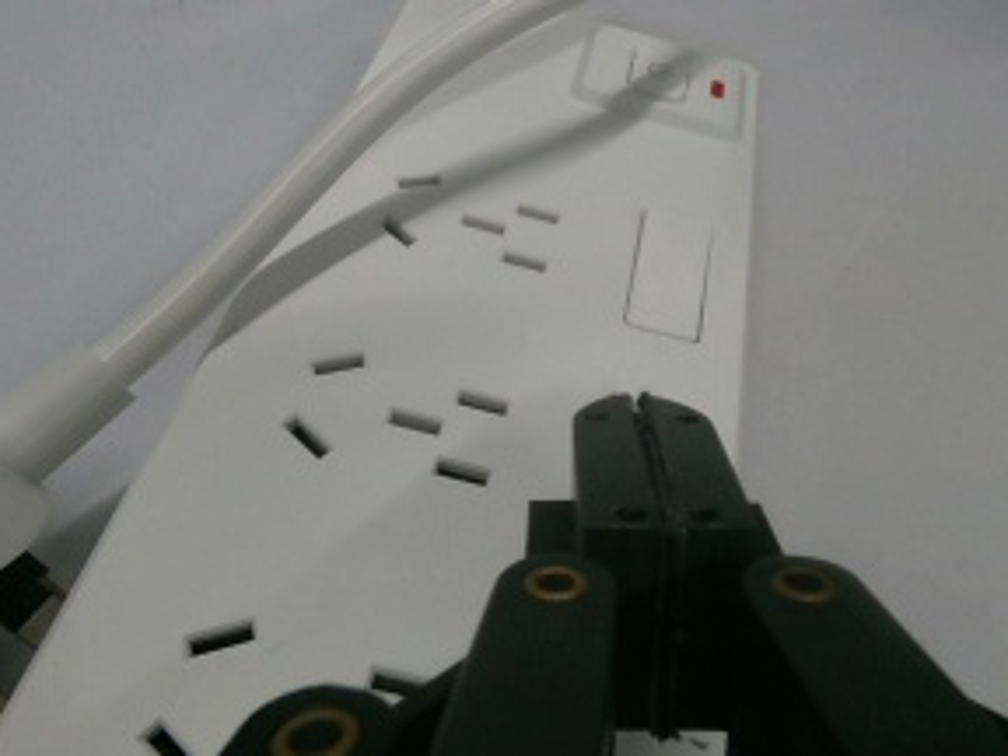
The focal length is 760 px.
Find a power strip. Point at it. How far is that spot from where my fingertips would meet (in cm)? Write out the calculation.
Where the fingertips would meet: pixel (621, 470), depth ≈ 11.4 cm
Power strip: pixel (509, 278), depth ≈ 13.4 cm
Ahead = object depth - fingertip depth = 13.4 - 11.4 = 2.0 cm
Right of the fingertips ≈ -1.8 cm
Down from the fingertips ≈ -3.3 cm
Distance = √(ahead² + right² + down²) = √(2.0² + (-1.8)² + (-3.3)²) = 4.3 cm
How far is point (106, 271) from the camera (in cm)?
14.9
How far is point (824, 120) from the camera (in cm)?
21.8
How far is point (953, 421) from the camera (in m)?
0.166
